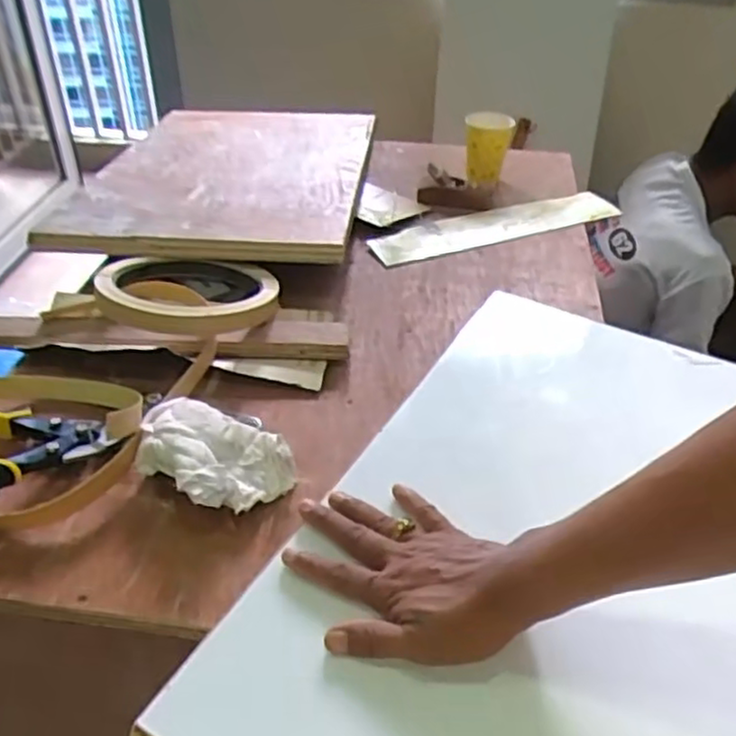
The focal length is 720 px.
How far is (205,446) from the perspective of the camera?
0.581 metres

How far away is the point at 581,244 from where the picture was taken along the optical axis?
991 mm

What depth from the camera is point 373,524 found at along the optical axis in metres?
0.532

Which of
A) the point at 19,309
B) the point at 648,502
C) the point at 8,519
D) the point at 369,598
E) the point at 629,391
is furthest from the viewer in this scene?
the point at 19,309

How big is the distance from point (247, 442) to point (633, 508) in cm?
33.2

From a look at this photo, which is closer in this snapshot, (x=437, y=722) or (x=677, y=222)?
(x=437, y=722)

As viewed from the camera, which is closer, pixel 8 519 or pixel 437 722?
pixel 437 722

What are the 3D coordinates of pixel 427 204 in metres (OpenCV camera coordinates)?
(0.087, -0.237, 1.041)

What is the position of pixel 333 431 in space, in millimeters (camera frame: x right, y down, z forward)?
(-33, 60, 675)

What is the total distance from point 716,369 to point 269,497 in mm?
450

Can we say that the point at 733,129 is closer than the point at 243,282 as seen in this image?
No

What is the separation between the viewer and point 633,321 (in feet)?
4.429

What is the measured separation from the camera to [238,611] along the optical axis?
0.487m

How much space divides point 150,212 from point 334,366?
0.353 metres

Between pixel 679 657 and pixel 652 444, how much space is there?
0.789ft

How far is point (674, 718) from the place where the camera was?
0.442 meters

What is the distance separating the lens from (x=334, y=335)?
74.3 cm

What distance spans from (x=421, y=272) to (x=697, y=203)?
72.1cm

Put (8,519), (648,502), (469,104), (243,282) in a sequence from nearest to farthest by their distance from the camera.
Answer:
(648,502) → (8,519) → (243,282) → (469,104)

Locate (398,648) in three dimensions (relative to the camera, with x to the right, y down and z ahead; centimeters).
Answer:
(1.9, 17.6, 45.2)

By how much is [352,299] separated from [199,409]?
282 millimetres

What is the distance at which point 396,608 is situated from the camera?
0.469m

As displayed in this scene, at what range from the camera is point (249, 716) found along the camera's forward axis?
43.2 centimetres
